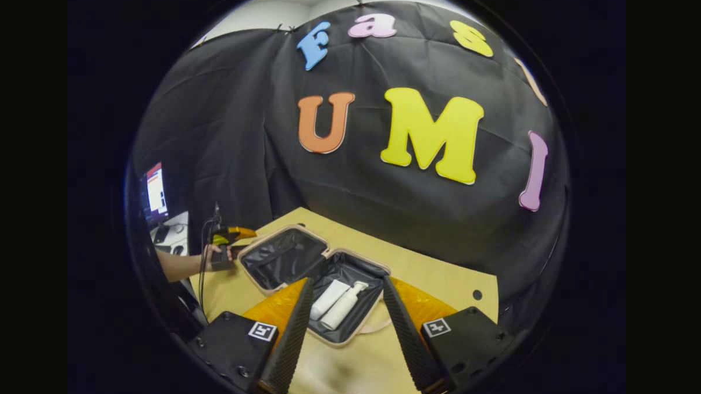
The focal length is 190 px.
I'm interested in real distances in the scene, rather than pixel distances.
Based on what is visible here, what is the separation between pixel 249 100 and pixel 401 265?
1126mm

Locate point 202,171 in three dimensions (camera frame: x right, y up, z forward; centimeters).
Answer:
(-81.6, 19.7, 82.3)

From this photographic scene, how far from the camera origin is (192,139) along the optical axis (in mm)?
711

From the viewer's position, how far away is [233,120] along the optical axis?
0.79 metres

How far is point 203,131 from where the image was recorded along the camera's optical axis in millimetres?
726

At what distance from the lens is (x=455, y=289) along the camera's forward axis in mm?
520

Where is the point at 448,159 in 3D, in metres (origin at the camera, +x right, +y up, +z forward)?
(0.336, 0.156, 0.591)

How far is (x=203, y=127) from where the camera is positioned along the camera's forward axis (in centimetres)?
71.5

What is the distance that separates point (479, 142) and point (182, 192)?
4.706ft

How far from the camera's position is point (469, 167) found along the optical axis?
558 mm

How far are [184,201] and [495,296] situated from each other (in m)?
1.62

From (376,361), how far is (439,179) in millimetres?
676

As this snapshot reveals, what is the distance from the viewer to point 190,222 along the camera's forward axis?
85.4cm

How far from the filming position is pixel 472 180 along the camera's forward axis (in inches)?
22.29
